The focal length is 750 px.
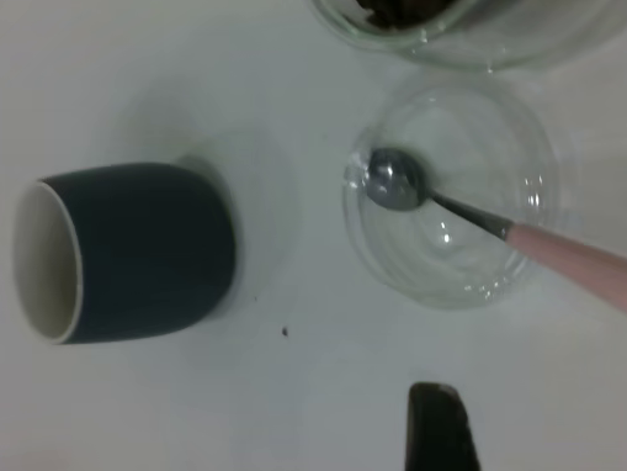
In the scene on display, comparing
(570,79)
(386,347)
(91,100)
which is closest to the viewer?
(570,79)

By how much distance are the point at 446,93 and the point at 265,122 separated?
108 mm

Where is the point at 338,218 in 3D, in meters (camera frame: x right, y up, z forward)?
(0.011, 0.008, 0.342)

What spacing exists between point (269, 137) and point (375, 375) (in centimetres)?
12.6

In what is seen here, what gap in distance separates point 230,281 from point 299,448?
9.3 centimetres

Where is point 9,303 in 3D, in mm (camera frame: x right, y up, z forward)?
(-250, -56, 616)

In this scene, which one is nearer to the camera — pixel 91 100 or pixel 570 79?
pixel 570 79

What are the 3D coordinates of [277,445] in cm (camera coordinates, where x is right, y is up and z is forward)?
(-1.8, -10.8, 38.8)

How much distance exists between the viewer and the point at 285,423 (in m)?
0.382

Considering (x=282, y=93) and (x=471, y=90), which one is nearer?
(x=471, y=90)

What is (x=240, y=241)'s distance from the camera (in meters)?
0.394

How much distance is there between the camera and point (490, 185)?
0.284 metres

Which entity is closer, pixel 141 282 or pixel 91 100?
pixel 141 282

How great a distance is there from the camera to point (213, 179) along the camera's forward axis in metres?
0.405

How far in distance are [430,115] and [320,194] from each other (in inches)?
2.77

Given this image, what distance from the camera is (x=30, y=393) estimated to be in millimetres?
607

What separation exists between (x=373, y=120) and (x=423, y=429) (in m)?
0.228

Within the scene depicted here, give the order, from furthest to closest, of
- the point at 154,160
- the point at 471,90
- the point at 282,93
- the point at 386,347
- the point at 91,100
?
1. the point at 91,100
2. the point at 154,160
3. the point at 282,93
4. the point at 386,347
5. the point at 471,90

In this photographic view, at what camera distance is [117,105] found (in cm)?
46.7

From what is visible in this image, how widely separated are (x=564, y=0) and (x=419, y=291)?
0.124 metres

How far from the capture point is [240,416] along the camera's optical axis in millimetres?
408

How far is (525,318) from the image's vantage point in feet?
0.913

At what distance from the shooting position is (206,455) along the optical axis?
435 mm
